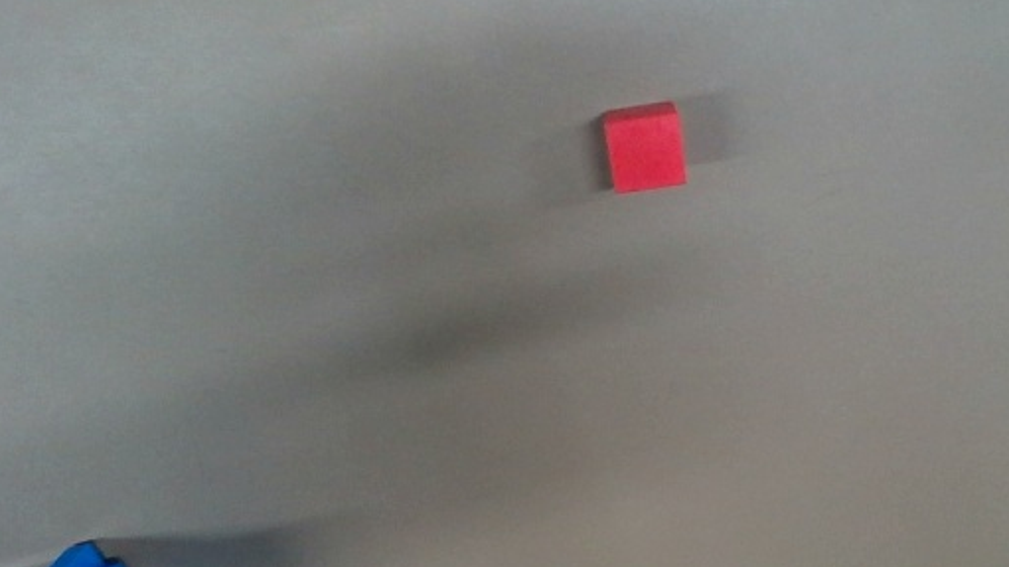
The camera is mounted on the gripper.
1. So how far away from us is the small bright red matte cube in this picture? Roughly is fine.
Roughly 14 inches.
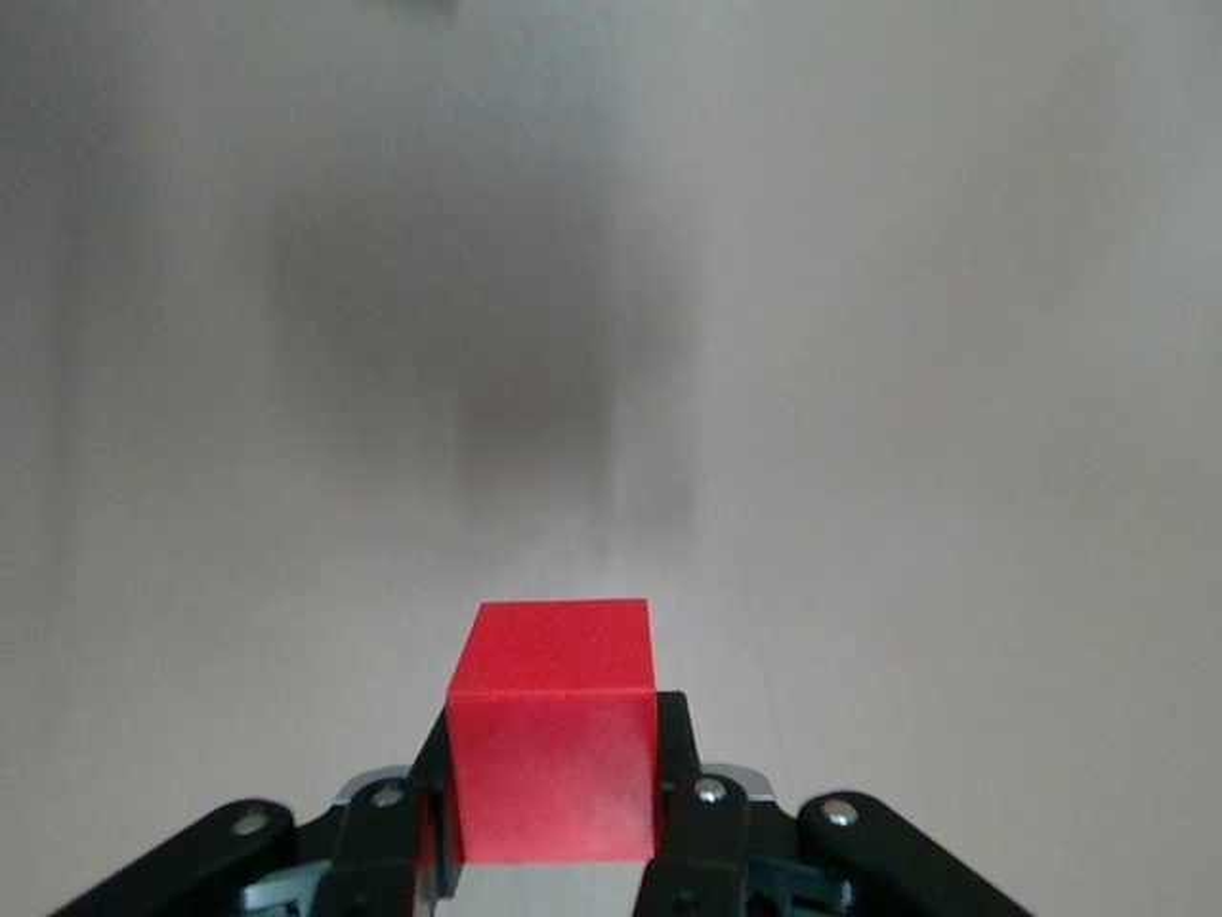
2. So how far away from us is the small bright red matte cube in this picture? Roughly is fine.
Roughly 5 inches.
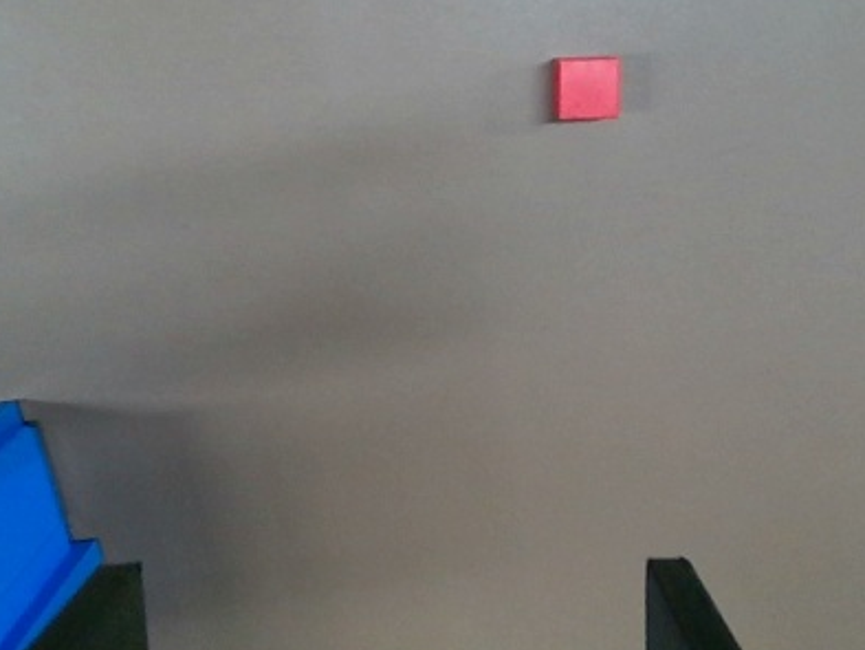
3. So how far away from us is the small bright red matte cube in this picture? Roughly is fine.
Roughly 20 inches.
